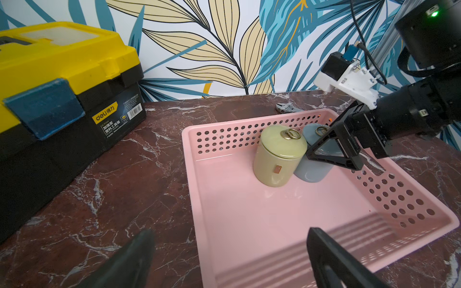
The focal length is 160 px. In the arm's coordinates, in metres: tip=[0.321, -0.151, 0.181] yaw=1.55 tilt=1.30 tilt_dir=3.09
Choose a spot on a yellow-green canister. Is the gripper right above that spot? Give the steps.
Yellow-green canister: pixel (282, 148)
Where the gripper would land: (214, 286)
Gap right in the image ≈ 0.094 m
Gap up in the image ≈ 0.151 m
Image right, in the arm's axes = (cos(yaw), sin(yaw)) = (cos(1.55), sin(1.55)) = (0.021, 1.000)
Image up, in the arm's axes = (-sin(yaw), cos(yaw)) = (-1.000, 0.021)
Move = gap right × image right + gap up × image up = 0.094 × (0.021, 1.000) + 0.151 × (-1.000, 0.021) = (-0.149, 0.097) m
New position = tip + move = (0.321, -0.151) + (-0.149, 0.097) = (0.172, -0.054) m
Length of the move = √((-0.149)² + 0.097²) = 0.178 m
Lined up (within 0.02 m)? 0.178 ≥ 0.02, so no
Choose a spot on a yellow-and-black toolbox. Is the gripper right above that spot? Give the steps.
Yellow-and-black toolbox: pixel (71, 71)
Where the gripper would land: (214, 286)
Gap right in the image ≈ -0.231 m
Gap up in the image ≈ 0.204 m
Image right, in the arm's axes = (cos(yaw), sin(yaw)) = (cos(1.55), sin(1.55)) = (0.021, 1.000)
Image up, in the arm's axes = (-sin(yaw), cos(yaw)) = (-1.000, 0.021)
Move = gap right × image right + gap up × image up = -0.231 × (0.021, 1.000) + 0.204 × (-1.000, 0.021) = (-0.209, -0.227) m
New position = tip + move = (0.321, -0.151) + (-0.209, -0.227) = (0.112, -0.378) m
Length of the move = √((-0.209)² + (-0.227)²) = 0.309 m
Lined up (within 0.02 m)? 0.309 ≥ 0.02, so no
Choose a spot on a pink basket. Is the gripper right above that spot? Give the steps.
Pink basket: pixel (380, 214)
Where the gripper would land: (214, 286)
Gap right in the image ≈ 0.297 m
Gap up in the image ≈ 0.098 m
Image right, in the arm's axes = (cos(yaw), sin(yaw)) = (cos(1.55), sin(1.55)) = (0.021, 1.000)
Image up, in the arm's axes = (-sin(yaw), cos(yaw)) = (-1.000, 0.021)
Move = gap right × image right + gap up × image up = 0.297 × (0.021, 1.000) + 0.098 × (-1.000, 0.021) = (-0.092, 0.299) m
New position = tip + move = (0.321, -0.151) + (-0.092, 0.299) = (0.229, 0.148) m
Length of the move = √((-0.092)² + 0.299²) = 0.313 m
Lined up (within 0.02 m)? 0.313 ≥ 0.02, so no
